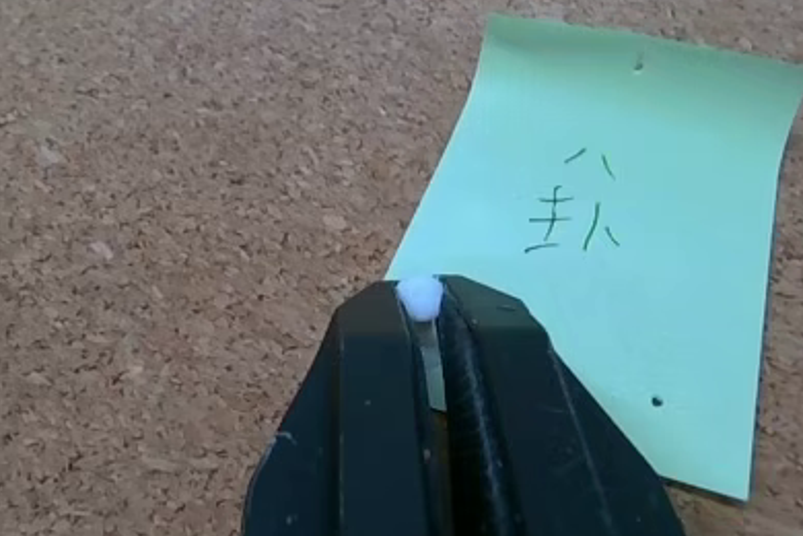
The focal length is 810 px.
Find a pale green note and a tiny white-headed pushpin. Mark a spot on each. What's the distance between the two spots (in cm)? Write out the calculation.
Pale green note: pixel (626, 233), depth ≈ 11.9 cm
Tiny white-headed pushpin: pixel (416, 293), depth ≈ 9.9 cm
Gap across the image ≈ 3.4 cm
Depth gap = 11.9 − 9.9 = 2.0 cm
Total distance = √(gap across the image² + depth gap²) = √(3.4² + 2.0²) = 3.9 cm
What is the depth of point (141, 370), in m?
0.11
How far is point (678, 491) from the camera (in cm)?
9.4
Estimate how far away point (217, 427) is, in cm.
10.4
